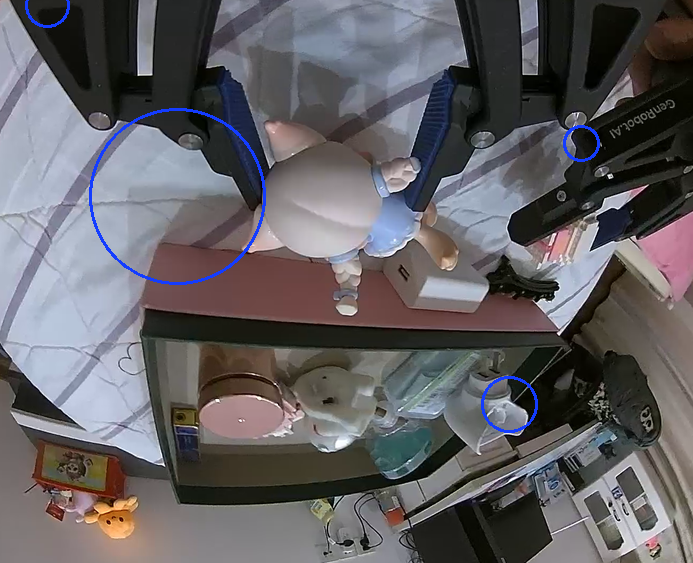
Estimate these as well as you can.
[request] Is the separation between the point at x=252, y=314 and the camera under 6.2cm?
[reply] no
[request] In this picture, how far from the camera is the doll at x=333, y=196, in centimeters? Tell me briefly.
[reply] Depth: 9.4cm.
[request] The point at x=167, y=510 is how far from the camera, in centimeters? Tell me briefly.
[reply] Estimated at 87.2cm.
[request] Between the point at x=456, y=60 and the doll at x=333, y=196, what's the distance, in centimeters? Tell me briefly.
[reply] approx 10.1cm
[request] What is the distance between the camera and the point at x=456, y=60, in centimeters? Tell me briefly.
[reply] Close to 12.3cm.
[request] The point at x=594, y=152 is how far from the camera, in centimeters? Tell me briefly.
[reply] Approximately 8.6cm.
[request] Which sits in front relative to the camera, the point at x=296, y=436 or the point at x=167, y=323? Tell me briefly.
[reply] That would be the point at x=167, y=323.
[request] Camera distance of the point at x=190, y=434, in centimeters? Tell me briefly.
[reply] It's 21.6cm away.
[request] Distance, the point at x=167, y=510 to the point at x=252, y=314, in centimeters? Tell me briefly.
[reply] Just about 129.0cm.
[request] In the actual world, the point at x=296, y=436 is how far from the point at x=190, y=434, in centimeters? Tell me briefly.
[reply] About 10.5cm, straight-line.
